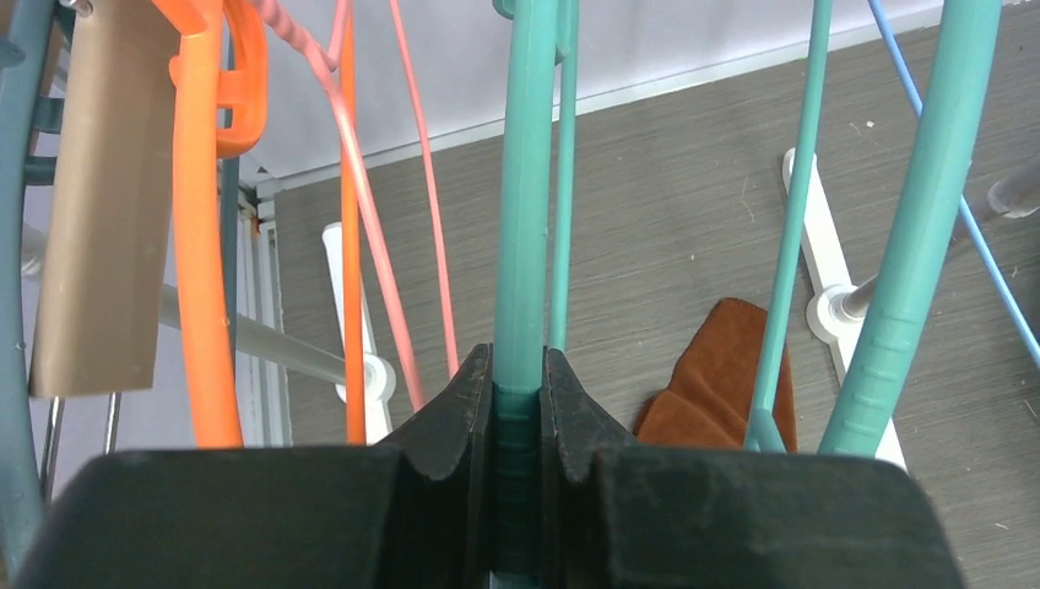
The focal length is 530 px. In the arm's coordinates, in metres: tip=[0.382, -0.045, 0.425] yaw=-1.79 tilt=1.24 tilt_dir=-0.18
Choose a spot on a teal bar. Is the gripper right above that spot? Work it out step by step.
Teal bar: pixel (947, 129)
Where the gripper would land: (510, 361)
Gap right in the image ≈ 0.093 m
Gap up in the image ≈ 0.030 m
Image right, in the arm's axes = (cos(yaw), sin(yaw)) = (cos(-1.79), sin(-1.79)) = (-0.217, -0.976)
Image up, in the arm's axes = (-sin(yaw), cos(yaw)) = (0.976, -0.217)
Move = gap right * image right + gap up * image up = 0.093 * (-0.217, -0.976) + 0.030 * (0.976, -0.217) = (0.009, -0.097) m
New position = tip + move = (0.382, -0.045) + (0.009, -0.097) = (0.391, -0.142) m
Length of the move = sqrt(0.009^2 + (-0.097)^2) = 0.097 m
Lined up (within 0.02 m)? 0.097 >= 0.02, so no
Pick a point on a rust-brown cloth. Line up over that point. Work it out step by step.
Rust-brown cloth: pixel (694, 416)
Where the gripper would land: (510, 361)
Gap right in the image ≈ 0.126 m
Gap up in the image ≈ 0.033 m (as if seen from straight overhead; perspective puts the point's pixel below the landing spot)
Image right, in the arm's axes = (cos(yaw), sin(yaw)) = (cos(-1.79), sin(-1.79)) = (-0.217, -0.976)
Image up, in the arm's axes = (-sin(yaw), cos(yaw)) = (0.976, -0.217)
Move = gap right * image right + gap up * image up = 0.126 * (-0.217, -0.976) + 0.033 * (0.976, -0.217) = (0.005, -0.130) m
New position = tip + move = (0.382, -0.045) + (0.005, -0.130) = (0.387, -0.175) m
Length of the move = sqrt(0.005^2 + (-0.130)^2) = 0.130 m
Already lined up (within 0.02 m)? 0.130 >= 0.02, so no
